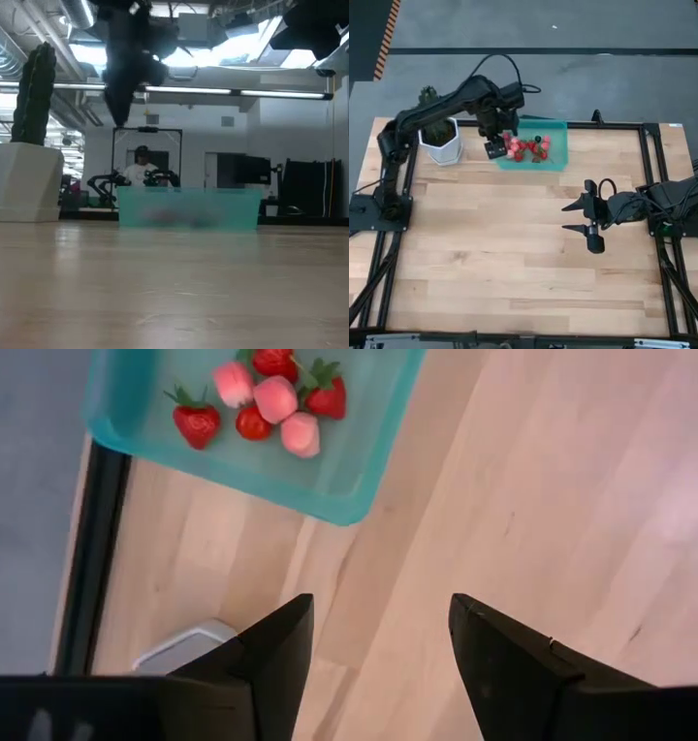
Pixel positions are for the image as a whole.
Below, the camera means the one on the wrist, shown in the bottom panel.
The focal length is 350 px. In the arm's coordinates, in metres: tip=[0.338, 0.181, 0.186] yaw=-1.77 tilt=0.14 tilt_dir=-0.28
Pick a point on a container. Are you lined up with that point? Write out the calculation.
Container: at (273, 471)
Going straight down, the gripper lands at: (362, 524)
Error right in the picture ≈ -0.071 m
Error up in the picture ≈ 0.044 m
Picture right, in the arm's axes = (cos(yaw), sin(yaw)) = (cos(-1.77), sin(-1.77)) = (-0.198, -0.980)
Picture up, in the arm's axes = (-sin(yaw), cos(yaw)) = (0.980, -0.198)
Move = error right × picture right + error up × picture up = -0.071 × (-0.198, -0.980) + 0.044 × (0.980, -0.198) = (0.057, 0.061) m
Target = tip + move = (0.338, 0.181) + (0.057, 0.061) = (0.395, 0.242) m
Length of the move = √(0.057² + 0.061²) = 0.083 m
Lined up (within 0.02 m)? 0.083 ≥ 0.02, so no
